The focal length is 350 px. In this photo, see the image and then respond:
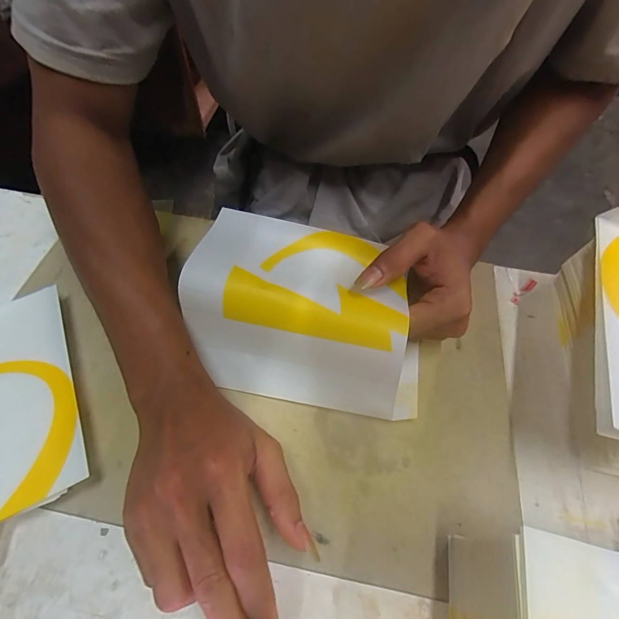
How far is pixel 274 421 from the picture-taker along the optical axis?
27.5cm

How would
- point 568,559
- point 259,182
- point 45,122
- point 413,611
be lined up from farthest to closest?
1. point 259,182
2. point 45,122
3. point 413,611
4. point 568,559

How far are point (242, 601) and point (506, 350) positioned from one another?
272 millimetres

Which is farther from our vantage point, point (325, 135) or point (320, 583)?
point (325, 135)

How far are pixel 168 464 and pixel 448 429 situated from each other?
0.20 m

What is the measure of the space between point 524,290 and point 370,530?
0.867 ft

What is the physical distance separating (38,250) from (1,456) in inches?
8.23

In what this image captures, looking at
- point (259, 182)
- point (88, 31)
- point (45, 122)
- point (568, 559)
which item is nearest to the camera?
point (568, 559)

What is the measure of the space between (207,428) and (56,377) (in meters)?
0.15

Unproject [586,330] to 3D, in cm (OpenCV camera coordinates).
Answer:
(22.5, 1.7, 28.7)

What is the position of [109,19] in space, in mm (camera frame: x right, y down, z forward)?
(-140, -203, 246)

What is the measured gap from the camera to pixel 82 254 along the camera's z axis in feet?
0.88

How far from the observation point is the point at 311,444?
26.5 centimetres

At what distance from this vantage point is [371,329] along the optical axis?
9.61 inches

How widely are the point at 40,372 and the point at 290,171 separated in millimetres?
312

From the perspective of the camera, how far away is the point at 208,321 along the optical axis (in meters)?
0.28

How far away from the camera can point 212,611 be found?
0.17 metres

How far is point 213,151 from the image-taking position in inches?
53.63

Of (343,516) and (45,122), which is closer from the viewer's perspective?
(343,516)

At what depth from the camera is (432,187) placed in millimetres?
420

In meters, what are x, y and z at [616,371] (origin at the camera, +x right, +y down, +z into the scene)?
(0.182, 0.037, 0.209)

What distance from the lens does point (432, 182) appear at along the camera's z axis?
0.42m
